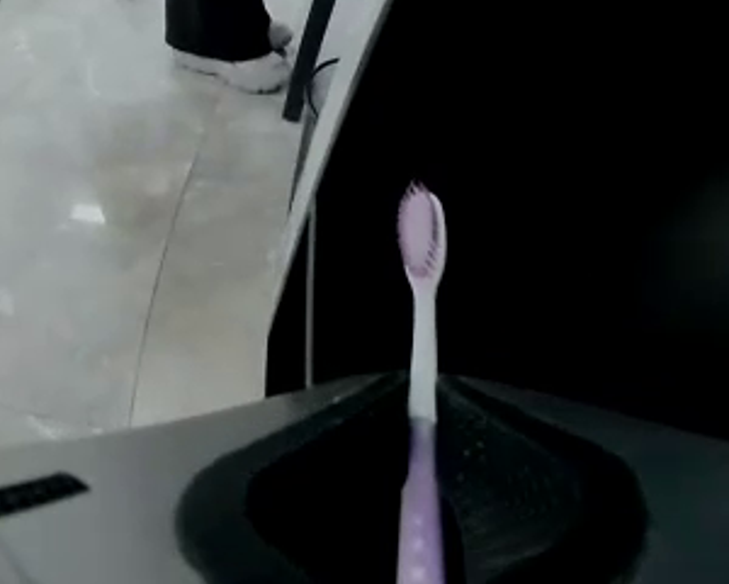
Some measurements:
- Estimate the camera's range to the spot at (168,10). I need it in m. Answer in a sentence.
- The spot at (168,10) appears at a camera distance of 0.582 m.
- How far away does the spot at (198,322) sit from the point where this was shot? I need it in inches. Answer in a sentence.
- Seen from the camera, the spot at (198,322) lies at a depth of 19.9 in.
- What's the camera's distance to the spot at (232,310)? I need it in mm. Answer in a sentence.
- The spot at (232,310) has a depth from the camera of 525 mm.
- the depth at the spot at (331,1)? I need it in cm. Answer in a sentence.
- From the viewpoint of this photo, the spot at (331,1) is 48.8 cm away.
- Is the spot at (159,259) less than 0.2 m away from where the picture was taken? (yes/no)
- No
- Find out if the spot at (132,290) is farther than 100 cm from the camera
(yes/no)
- No
